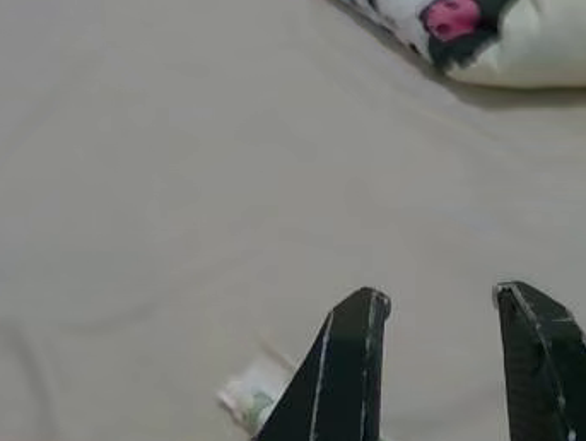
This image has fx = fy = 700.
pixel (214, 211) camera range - 46.0cm
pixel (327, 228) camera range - 43.3cm
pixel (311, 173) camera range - 47.6cm
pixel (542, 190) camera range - 42.8cm
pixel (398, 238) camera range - 41.6cm
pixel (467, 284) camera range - 38.0cm
